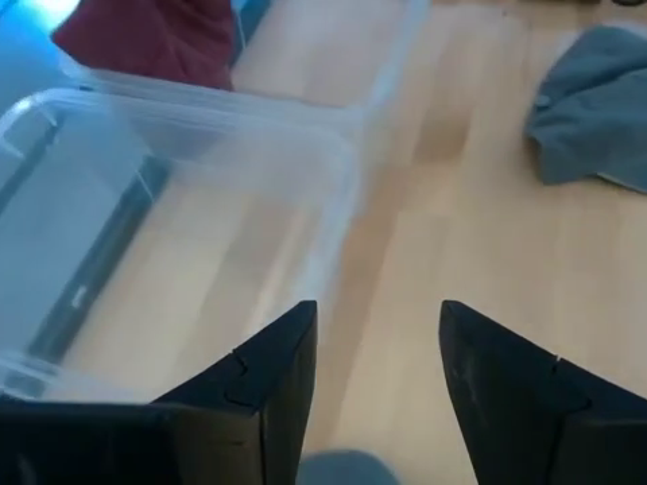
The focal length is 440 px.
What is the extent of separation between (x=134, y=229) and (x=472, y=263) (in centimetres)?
31.8

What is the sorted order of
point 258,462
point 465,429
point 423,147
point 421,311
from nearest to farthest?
1. point 258,462
2. point 465,429
3. point 421,311
4. point 423,147

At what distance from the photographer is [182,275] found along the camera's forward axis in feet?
1.304

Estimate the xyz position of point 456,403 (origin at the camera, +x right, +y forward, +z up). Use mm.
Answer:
(28, 91, -34)

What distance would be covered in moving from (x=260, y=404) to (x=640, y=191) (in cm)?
43.4

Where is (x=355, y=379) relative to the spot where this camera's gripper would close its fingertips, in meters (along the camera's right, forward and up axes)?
(0.012, 0.222, -0.084)

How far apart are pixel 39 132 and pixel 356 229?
0.845 ft

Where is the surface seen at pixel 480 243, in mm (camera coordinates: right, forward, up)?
(136, 376, -1)

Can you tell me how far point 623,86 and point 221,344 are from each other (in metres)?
0.409

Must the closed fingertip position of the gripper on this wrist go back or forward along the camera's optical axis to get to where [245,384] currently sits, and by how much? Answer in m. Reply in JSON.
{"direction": "back", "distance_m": 0.044}

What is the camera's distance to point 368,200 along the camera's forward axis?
1.359ft

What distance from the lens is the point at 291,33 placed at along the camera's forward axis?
55.3 centimetres

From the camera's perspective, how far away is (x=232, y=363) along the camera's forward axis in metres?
0.072

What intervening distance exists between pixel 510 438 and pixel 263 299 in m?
0.318

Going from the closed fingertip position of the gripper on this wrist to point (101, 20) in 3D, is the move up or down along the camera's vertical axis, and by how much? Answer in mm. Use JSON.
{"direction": "up", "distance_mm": 171}

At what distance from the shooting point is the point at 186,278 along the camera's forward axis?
0.396 meters

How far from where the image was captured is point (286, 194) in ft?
1.411

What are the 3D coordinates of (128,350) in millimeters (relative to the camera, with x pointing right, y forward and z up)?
(-163, 366, -91)

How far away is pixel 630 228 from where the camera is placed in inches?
14.36

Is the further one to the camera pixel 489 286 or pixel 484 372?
pixel 489 286

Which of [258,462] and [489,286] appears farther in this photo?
[489,286]

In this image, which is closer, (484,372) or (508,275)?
(484,372)

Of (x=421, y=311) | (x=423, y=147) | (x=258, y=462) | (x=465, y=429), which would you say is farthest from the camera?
(x=423, y=147)

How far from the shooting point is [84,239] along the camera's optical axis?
0.397m

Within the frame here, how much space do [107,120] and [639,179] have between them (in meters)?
0.435

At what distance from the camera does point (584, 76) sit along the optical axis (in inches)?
15.72

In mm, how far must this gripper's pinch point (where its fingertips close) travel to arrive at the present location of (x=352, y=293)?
260
